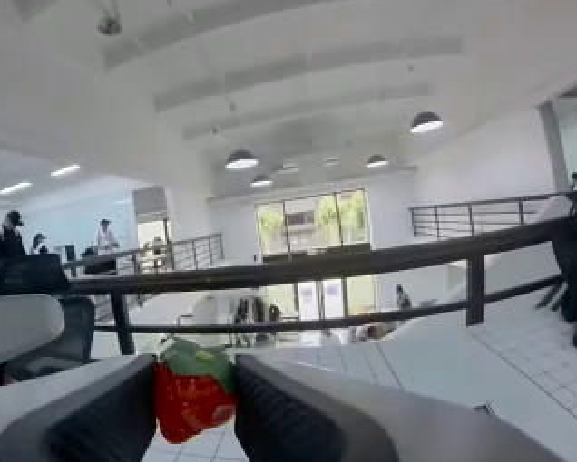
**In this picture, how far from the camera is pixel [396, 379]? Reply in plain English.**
The camera is separated from pixel [396, 379] by 0.65 m.

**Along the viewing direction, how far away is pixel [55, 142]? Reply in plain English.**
The z-distance from the camera to pixel [55, 142] is 2.15 m.

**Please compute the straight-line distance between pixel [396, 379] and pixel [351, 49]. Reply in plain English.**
The straight-line distance between pixel [396, 379] and pixel [351, 49] is 4.92 m.

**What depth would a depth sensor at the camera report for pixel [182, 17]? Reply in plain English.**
Pixel [182, 17] sits 2.59 m from the camera.

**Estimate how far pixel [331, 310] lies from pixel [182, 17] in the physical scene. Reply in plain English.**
The real-world distance between pixel [182, 17] and pixel [331, 310] is approximately 6.78 m.

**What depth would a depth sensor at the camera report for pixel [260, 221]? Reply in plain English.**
Pixel [260, 221] is at a depth of 6.96 m.

